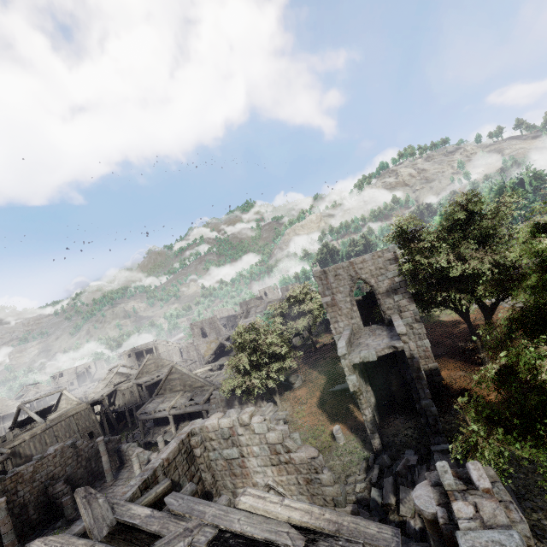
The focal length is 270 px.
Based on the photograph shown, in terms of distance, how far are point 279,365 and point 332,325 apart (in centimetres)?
615

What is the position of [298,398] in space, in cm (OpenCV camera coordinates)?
(214, 1064, 2323)

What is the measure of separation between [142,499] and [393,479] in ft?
34.6

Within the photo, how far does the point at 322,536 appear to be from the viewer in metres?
6.62

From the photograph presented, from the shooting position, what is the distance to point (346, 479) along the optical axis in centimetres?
1426

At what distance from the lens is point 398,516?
36.9 ft

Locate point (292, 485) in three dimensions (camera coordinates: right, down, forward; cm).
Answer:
(75, 824, 1066)

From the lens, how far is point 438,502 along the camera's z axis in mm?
5223

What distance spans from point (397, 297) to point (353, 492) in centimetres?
1170

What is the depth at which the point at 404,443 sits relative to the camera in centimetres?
1555

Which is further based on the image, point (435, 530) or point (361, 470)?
point (361, 470)

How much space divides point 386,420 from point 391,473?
4898 mm

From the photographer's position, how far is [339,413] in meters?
19.9

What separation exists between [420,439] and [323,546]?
11.8 metres

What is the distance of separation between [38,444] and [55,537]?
1368 inches

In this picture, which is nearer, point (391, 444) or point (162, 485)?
point (162, 485)

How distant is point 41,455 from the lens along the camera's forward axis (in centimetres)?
2227

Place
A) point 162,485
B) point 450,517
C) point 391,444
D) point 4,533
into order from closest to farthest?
1. point 450,517
2. point 162,485
3. point 391,444
4. point 4,533

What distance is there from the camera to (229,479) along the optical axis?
11.5 m

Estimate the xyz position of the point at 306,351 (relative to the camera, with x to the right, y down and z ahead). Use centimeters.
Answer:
(444, 1055, 3691)

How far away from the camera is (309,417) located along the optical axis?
2056 cm

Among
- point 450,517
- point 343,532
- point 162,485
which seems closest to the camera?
point 450,517

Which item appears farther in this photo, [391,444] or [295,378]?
[295,378]
